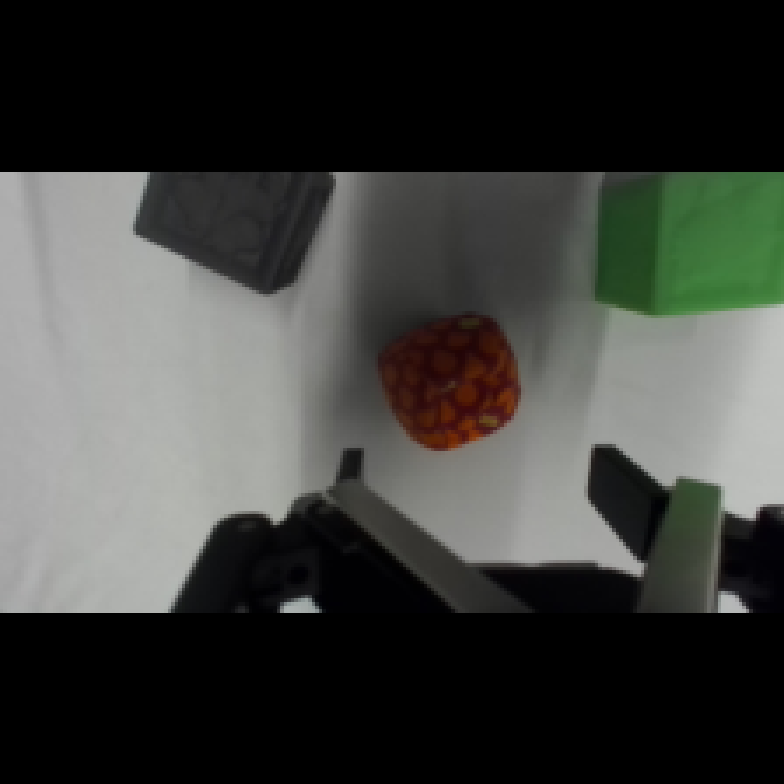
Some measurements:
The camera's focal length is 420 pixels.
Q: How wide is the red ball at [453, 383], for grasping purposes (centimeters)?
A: ~6.3 centimeters
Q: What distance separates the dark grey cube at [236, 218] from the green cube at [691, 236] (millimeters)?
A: ~180 millimeters
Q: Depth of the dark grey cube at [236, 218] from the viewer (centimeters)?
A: ~16.2 centimeters
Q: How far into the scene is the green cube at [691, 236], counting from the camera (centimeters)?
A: ~17.0 centimeters
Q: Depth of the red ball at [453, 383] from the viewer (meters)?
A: ~0.188 meters
